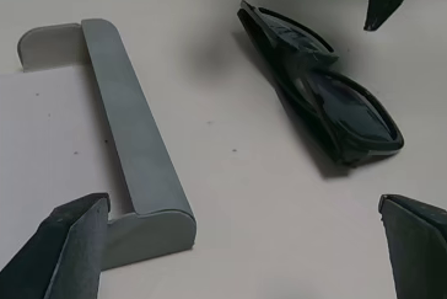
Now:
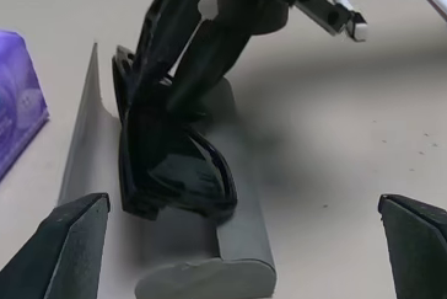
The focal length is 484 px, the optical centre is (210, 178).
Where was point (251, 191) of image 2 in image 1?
[157, 138]
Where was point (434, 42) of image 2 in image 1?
out of view
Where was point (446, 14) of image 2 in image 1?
out of view
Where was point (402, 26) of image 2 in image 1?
out of view
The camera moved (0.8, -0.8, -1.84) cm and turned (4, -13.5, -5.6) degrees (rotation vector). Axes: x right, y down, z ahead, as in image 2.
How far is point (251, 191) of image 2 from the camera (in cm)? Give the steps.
In image 1: (157, 138)
Lens distortion: small
Without the rotation = (157, 138) rotated by (-4, 13.5, 5.6) degrees = (274, 173)
Disparity in x = 274 - 251 = 23 px
Pixels from centre = 274 - 210 = 64 px
Depth = (focal length · move right - pixels from centre · move ahead) / disparity = (484 · 0.8 - 64 · (-1.84)) / 23 = (387.2 - (-117.76)) / 23 = 504.96 / 23 = 22.0 cm
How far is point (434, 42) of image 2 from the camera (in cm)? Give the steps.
In image 1: out of view, so can't triangulate
Estimated depth ≈ 37.7 cm
